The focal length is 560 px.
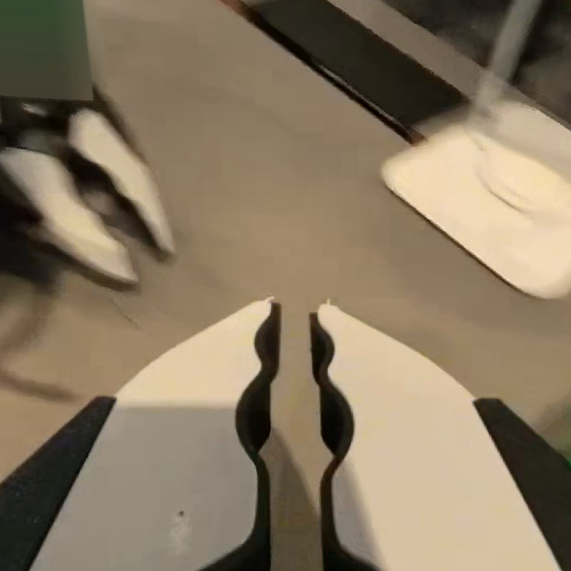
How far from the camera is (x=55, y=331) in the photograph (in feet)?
1.133

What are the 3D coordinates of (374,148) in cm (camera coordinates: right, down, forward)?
(8.1, -11.6, 51.5)

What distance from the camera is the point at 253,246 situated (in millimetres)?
416

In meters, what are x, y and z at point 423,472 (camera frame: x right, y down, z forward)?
(0.020, 0.027, 0.077)

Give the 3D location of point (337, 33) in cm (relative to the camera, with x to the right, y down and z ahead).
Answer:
(5.8, -26.4, 64.1)

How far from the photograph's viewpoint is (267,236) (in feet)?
1.391

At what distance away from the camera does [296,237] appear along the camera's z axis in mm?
428

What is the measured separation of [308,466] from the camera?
30.8 cm

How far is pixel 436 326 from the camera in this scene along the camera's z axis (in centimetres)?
39.0

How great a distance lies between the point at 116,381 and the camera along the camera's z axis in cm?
32.7

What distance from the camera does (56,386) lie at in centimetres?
32.0

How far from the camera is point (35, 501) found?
73 millimetres
